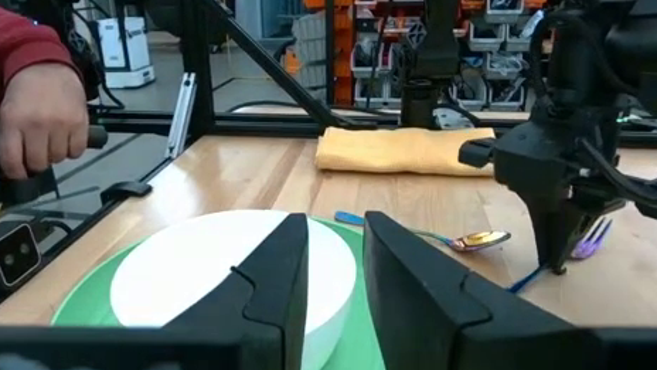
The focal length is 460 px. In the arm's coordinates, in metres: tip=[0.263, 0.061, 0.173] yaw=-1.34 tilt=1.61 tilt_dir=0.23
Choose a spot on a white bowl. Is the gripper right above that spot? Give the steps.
White bowl: pixel (172, 270)
Where the gripper would land: below the image
Offset right in the image ≈ -0.093 m
Offset up in the image ≈ 0.165 m
Image right, in the arm's axes = (cos(yaw), sin(yaw)) = (cos(-1.34), sin(-1.34)) = (0.229, -0.973)
Image up, in the arm's axes = (-sin(yaw), cos(yaw)) = (0.973, 0.229)
Move = offset right × image right + offset up × image up = -0.093 × (0.229, -0.973) + 0.165 × (0.973, 0.229) = (0.139, 0.128) m
New position = tip + move = (0.263, 0.061) + (0.139, 0.128) = (0.402, 0.189) m
Distance to move = √(0.139² + 0.128²) = 0.189 m
Lined up (within 0.02 m)? 0.189 ≥ 0.02, so no
